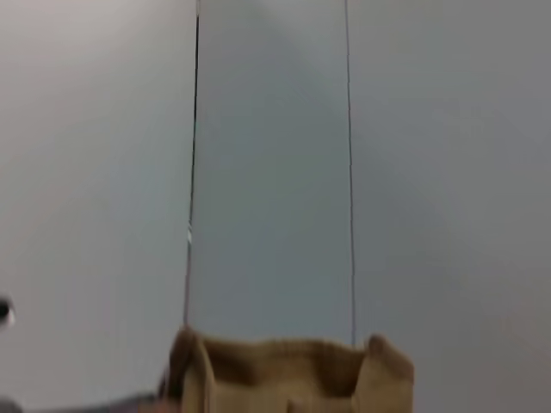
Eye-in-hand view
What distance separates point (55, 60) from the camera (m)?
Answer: Point (55, 60) appears at a camera distance of 0.758 m.
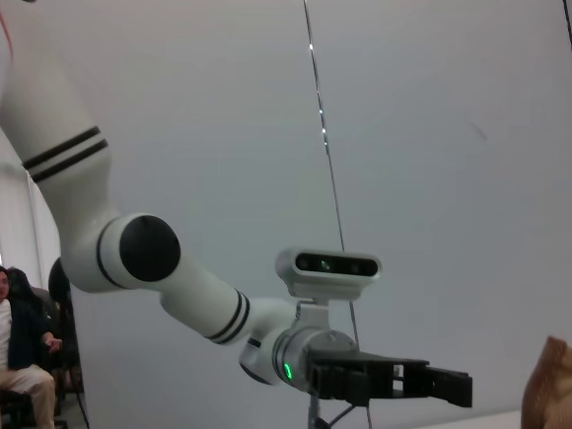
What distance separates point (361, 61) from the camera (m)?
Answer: Point (361, 61) appears at a camera distance of 0.835 m.
